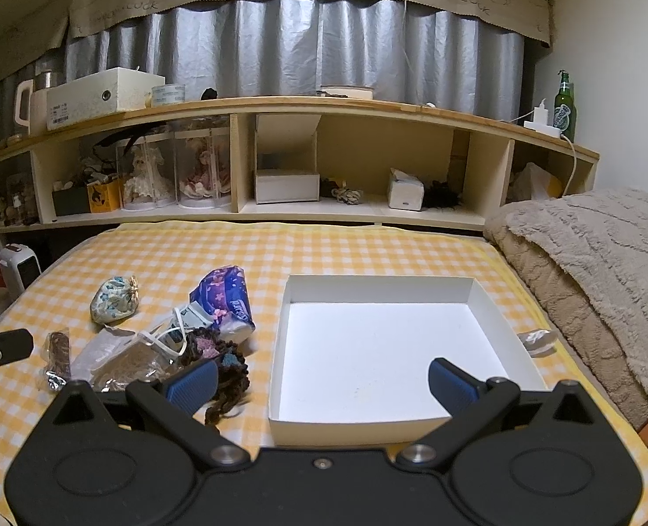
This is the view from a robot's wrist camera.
Going straight from the long wooden shelf at pixel (318,107) to the green bottle at pixel (565,107) covers 81.7 cm.
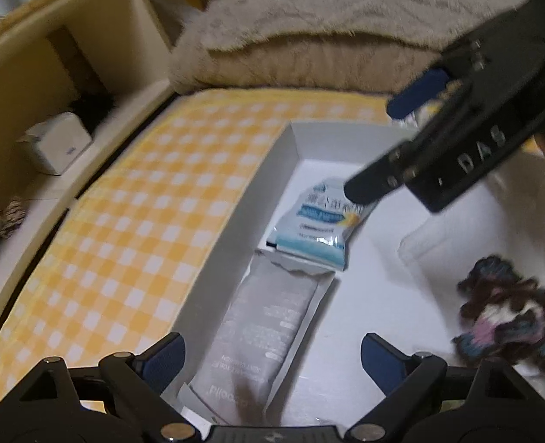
Going straight from the spot at (376,239) to the blue-and-white packet at pixel (316,223) covers 5.4 cm.
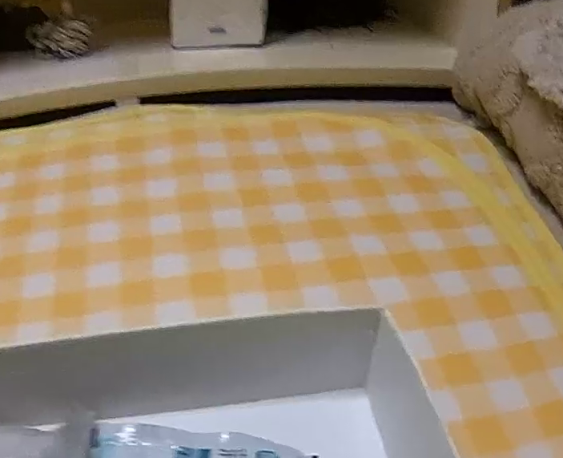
Going straight from the tissue box at pixel (218,0) to the spot at (374,349) covers 40.3 cm.
